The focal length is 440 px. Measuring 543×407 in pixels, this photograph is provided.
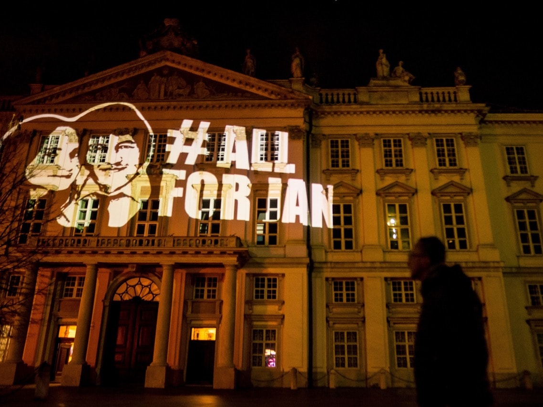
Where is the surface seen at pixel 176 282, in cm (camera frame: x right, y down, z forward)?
(-522, 434, 2437)

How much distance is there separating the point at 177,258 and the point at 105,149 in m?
9.52

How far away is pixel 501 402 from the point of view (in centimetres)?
1607

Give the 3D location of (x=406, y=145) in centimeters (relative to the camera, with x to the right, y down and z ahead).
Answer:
(855, -369, 2794)

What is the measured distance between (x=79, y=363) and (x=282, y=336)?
10286 millimetres

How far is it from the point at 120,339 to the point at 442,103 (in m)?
23.9

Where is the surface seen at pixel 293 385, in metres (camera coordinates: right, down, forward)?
(1.11, 8.98, 21.86)

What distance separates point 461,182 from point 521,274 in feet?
20.5

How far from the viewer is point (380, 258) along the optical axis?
25300 millimetres

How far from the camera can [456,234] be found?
1018 inches

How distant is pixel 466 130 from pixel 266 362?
61.0 ft

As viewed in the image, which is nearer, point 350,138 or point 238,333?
point 238,333

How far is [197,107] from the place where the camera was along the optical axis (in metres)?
28.1

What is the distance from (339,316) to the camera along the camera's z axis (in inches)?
963

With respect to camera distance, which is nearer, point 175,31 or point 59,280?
point 59,280

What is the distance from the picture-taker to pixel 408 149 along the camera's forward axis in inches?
1096

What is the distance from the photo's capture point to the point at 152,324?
2470 centimetres

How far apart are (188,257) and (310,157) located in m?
10.0

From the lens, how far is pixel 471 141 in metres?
27.5

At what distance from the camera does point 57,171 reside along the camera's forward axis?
2731cm

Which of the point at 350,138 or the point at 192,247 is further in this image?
the point at 350,138
